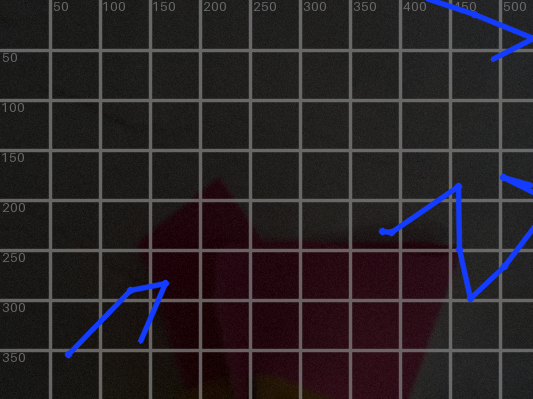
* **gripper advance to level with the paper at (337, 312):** 8 millimetres
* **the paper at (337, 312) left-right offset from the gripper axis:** 19 millimetres to the right
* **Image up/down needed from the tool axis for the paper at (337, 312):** Up
